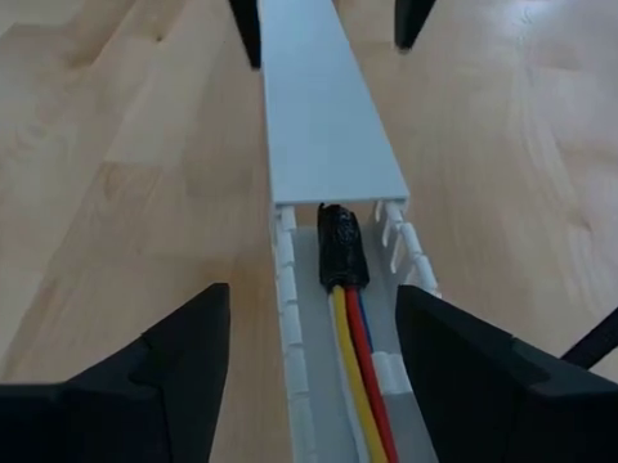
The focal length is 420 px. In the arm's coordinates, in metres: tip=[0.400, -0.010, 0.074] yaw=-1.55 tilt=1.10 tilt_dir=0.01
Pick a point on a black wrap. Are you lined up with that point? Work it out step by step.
Black wrap: pixel (341, 261)
Spot straight below the gripper: (293, 399)
Gap right in the picture ≈ 0.019 m
Gap up in the picture ≈ 0.044 m
Picture right, in the arm's axes = (cos(yaw), sin(yaw)) = (cos(-1.55), sin(-1.55)) = (0.021, -1.000)
Picture up, in the arm's axes = (-sin(yaw), cos(yaw)) = (1.000, 0.021)
Move = gap right · picture right + gap up · picture up = 0.019 · (0.021, -1.000) + 0.044 · (1.000, 0.021) = (0.044, -0.018) m
New position = tip + move = (0.400, -0.010) + (0.044, -0.018) = (0.444, -0.028) m
Length of the move = √(0.044² + (-0.018)²) = 0.048 m
Lined up (within 0.02 m)? 0.048 ≥ 0.02, so no
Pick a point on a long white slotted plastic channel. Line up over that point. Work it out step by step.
Long white slotted plastic channel: pixel (397, 242)
Spot straight below the gripper: (293, 399)
Gap right in the picture ≈ 0.037 m
Gap up in the picture ≈ 0.040 m
Picture right, in the arm's axes = (cos(yaw), sin(yaw)) = (cos(-1.55), sin(-1.55)) = (0.021, -1.000)
Picture up, in the arm's axes = (-sin(yaw), cos(yaw)) = (1.000, 0.021)
Move = gap right · picture right + gap up · picture up = 0.037 · (0.021, -1.000) + 0.040 · (1.000, 0.021) = (0.041, -0.036) m
New position = tip + move = (0.400, -0.010) + (0.041, -0.036) = (0.441, -0.046) m
Length of the move = √(0.041² + (-0.036)²) = 0.055 m
Lined up before the move (within 0.02 m)? 0.055 ≥ 0.02, so no
